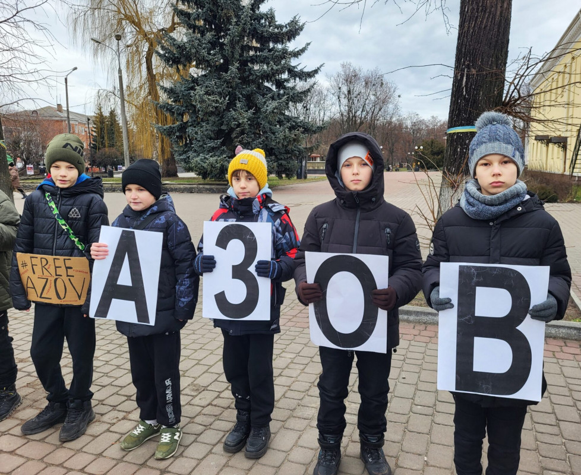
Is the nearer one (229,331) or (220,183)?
(229,331)

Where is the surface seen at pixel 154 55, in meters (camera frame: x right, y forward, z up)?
(-8.39, 27.08, 11.26)

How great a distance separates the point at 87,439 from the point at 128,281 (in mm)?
1229

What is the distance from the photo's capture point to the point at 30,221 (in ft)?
10.4

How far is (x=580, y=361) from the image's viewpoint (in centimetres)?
435

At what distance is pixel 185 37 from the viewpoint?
81.0 ft

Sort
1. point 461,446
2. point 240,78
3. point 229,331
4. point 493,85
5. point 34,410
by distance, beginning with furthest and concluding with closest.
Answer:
point 240,78
point 493,85
point 34,410
point 229,331
point 461,446

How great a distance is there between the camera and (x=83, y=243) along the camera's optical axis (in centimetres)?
319

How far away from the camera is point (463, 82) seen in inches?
216

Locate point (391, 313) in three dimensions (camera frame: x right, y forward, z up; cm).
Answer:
(62, 268, -47)

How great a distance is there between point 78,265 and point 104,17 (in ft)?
87.5

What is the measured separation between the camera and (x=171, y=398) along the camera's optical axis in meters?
3.02

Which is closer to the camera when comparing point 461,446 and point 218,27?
point 461,446

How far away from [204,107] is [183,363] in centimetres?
1916

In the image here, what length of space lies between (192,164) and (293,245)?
821 inches

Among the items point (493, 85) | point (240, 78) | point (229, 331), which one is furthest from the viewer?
point (240, 78)

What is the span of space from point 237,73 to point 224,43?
6.95 feet

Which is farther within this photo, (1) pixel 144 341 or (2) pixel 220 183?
(2) pixel 220 183

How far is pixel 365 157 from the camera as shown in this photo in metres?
2.62

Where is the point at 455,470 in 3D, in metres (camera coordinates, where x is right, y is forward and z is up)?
(1.05, 2.80, -1.49)

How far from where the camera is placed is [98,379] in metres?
4.09

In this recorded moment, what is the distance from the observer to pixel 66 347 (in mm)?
4781

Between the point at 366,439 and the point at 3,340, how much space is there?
2.90m
